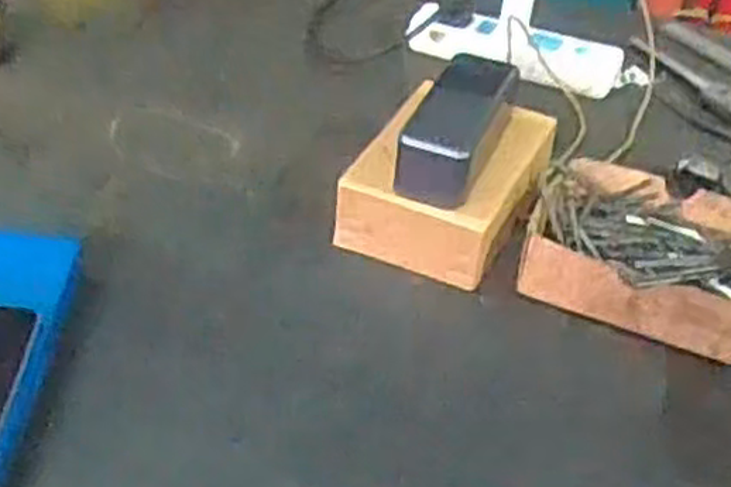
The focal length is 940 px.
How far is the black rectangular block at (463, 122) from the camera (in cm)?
70.0
